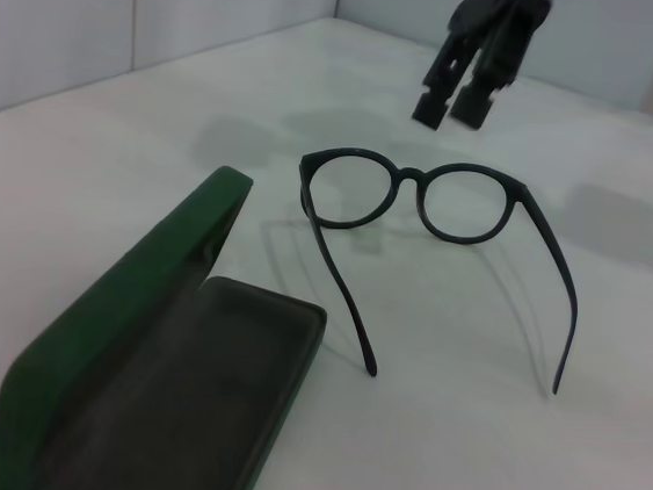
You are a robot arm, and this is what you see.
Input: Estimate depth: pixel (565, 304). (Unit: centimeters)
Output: 42.4 centimeters.
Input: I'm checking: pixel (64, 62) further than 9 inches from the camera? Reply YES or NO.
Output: YES.
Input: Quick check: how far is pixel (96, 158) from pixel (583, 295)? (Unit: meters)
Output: 0.325 meters.
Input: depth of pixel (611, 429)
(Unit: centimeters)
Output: 33.6 centimeters.
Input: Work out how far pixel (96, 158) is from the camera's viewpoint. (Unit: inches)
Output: 18.6 inches.
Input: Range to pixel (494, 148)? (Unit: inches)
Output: 24.7 inches.
